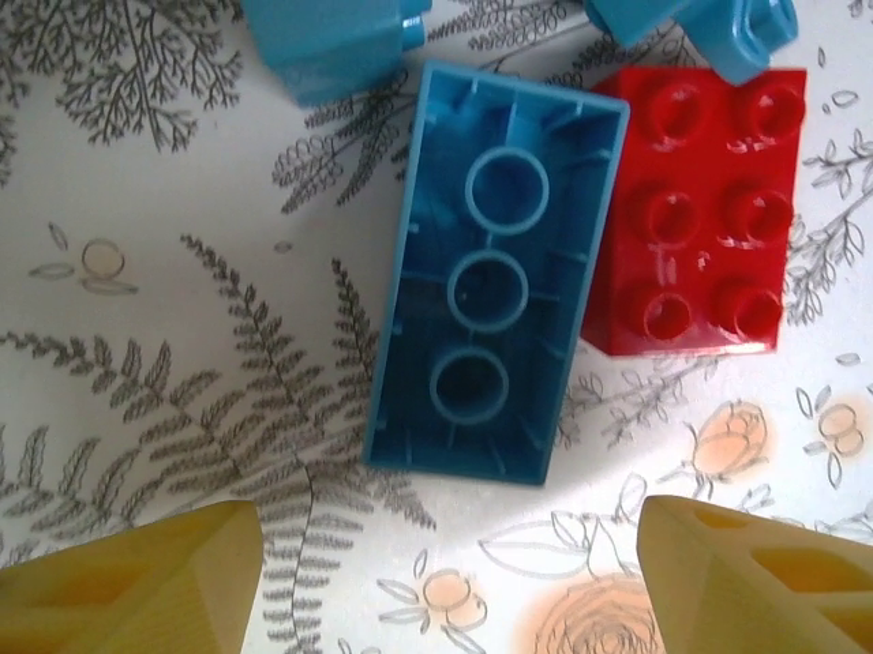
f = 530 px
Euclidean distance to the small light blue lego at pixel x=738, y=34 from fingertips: 0.090 m
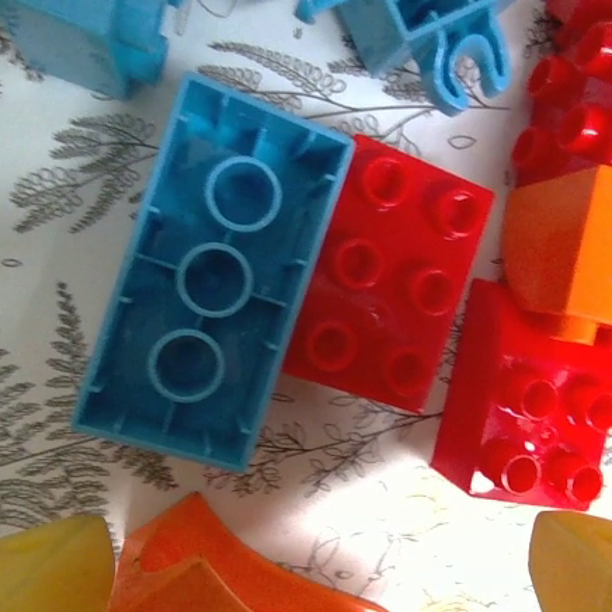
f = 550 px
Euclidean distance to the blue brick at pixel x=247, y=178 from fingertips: 0.064 m
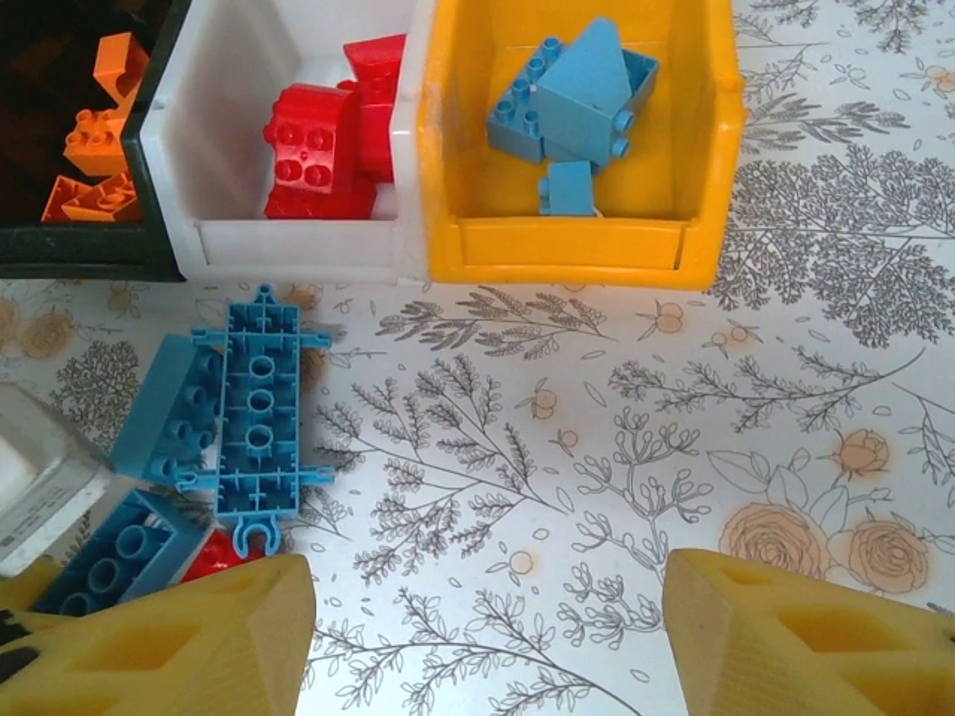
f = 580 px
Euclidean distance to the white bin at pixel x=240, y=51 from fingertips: 0.308 m
